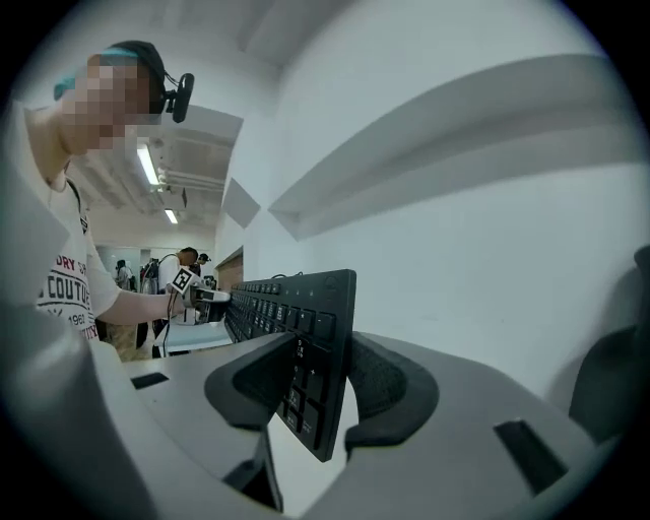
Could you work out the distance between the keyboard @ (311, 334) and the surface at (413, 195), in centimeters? 42.9 centimeters
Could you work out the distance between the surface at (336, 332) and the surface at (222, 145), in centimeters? 288.4 centimeters
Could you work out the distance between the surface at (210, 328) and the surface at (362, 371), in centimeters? 132.0 centimeters
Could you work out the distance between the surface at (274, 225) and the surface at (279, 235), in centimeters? 5.1 centimeters
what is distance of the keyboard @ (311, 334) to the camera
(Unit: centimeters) 10.1 centimeters
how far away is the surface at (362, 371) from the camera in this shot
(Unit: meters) 0.080 meters
